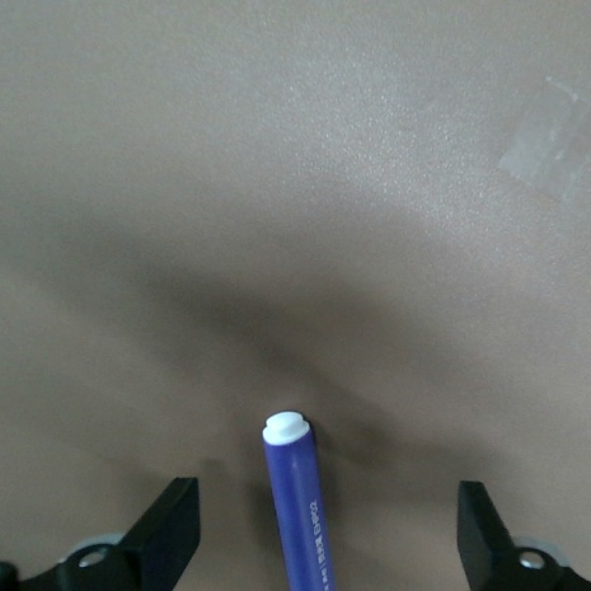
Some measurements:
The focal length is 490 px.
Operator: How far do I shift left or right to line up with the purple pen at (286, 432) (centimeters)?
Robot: 1.2 cm to the left
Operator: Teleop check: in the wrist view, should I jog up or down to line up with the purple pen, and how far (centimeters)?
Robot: 2.5 cm up
